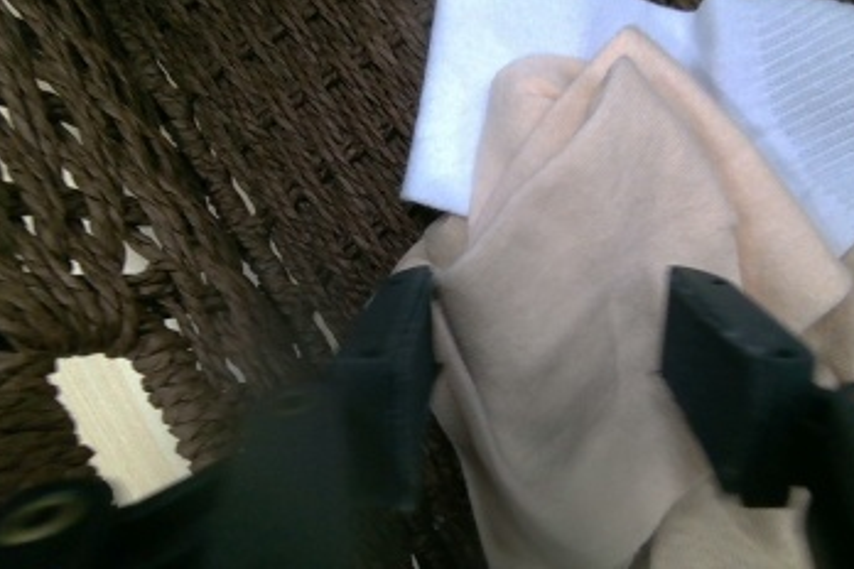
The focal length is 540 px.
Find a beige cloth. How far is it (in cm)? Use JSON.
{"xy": [627, 185], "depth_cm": 9.9}
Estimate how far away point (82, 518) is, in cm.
5.1
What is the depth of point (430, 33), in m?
0.169
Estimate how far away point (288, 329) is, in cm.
16.1
